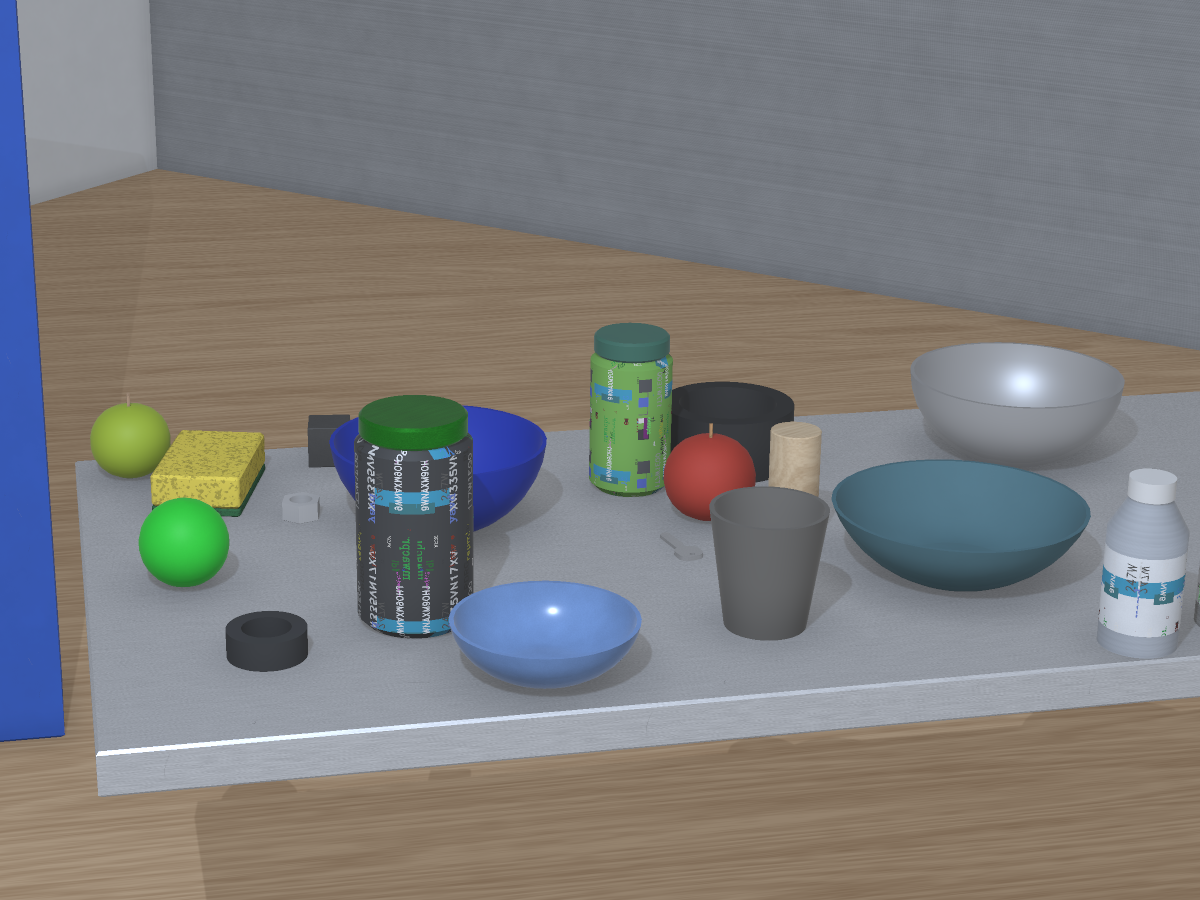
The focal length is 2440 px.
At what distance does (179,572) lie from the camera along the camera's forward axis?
1628 millimetres

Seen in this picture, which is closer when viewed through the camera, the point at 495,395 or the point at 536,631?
the point at 536,631

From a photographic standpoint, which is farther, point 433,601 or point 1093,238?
point 1093,238

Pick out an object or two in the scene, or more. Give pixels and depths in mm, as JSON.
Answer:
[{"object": "cup", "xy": [767, 558], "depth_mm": 1559}]

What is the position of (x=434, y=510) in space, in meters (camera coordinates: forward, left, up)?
(1.549, 0.105, -0.038)

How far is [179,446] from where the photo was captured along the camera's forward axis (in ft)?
5.998

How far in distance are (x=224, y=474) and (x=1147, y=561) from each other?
663mm

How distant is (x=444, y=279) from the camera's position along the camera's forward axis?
4799mm

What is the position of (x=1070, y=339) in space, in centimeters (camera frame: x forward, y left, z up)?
(448.5, -86.5, 20.3)

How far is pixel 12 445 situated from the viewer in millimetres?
2784

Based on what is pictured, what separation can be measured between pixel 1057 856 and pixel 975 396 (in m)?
0.879

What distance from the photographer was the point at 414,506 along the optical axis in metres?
1.545

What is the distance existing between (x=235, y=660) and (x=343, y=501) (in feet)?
0.958

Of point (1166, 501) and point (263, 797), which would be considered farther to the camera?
point (263, 797)

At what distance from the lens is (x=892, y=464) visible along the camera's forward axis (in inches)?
69.37

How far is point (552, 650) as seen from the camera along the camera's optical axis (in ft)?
5.115

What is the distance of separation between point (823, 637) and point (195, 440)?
0.531 m

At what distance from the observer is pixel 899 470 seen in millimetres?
1763
